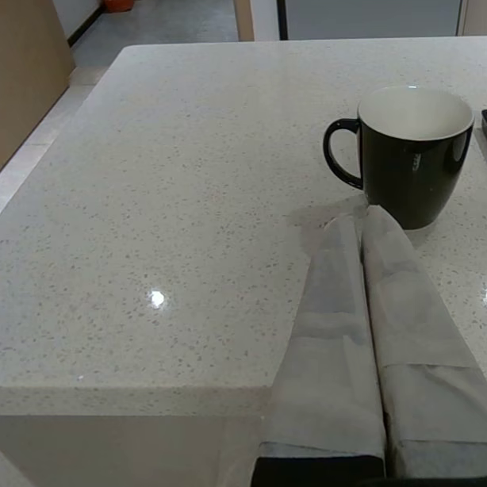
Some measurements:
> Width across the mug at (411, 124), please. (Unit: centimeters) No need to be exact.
Around 10 centimeters across.
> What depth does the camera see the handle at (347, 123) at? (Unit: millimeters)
425 millimeters or so.
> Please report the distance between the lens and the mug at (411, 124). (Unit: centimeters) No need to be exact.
The mug at (411, 124) sits about 45 centimeters away.
